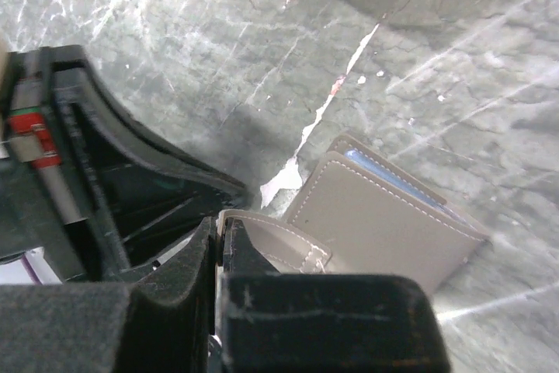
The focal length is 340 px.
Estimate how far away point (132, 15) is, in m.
0.243
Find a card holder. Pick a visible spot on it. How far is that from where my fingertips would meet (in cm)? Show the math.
Where the fingertips would meet: at (225, 227), depth: about 14.9 cm
Card holder: at (391, 229), depth: about 16.0 cm
Ahead = object depth - fingertip depth = 16.0 - 14.9 = 1.1 cm
Right of the fingertips: about 7.9 cm
Down from the fingertips: about 0.3 cm
Total distance = sqrt(ahead^2 + right^2 + down^2) = sqrt(1.1^2 + 7.9^2 + 0.3^2) = 8.0 cm
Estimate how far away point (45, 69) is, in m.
0.123
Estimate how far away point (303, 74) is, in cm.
18.0
